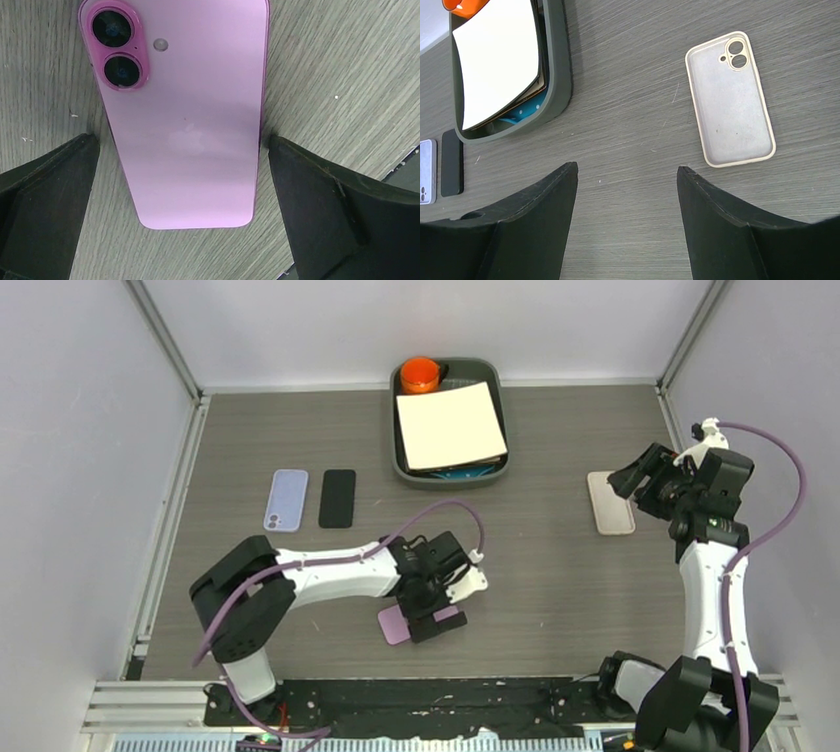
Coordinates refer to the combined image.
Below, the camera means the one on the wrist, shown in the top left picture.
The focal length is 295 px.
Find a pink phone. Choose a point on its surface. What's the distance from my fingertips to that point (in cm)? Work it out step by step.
Where the fingertips would meet: pixel (182, 140), depth ≈ 14.9 cm
Pink phone: pixel (181, 102), depth ≈ 12.9 cm
Ahead = object depth - fingertip depth = 12.9 - 14.9 = -2.0 cm
Right of the fingertips ≈ 0.0 cm
Down from the fingertips ≈ -1.9 cm
Straight-line distance = √(ahead² + right² + down²) = √((-2.0)² + 0.0² + (-1.9)²) = 2.8 cm
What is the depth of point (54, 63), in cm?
12.7
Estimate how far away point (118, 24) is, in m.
0.106
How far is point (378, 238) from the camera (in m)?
0.065
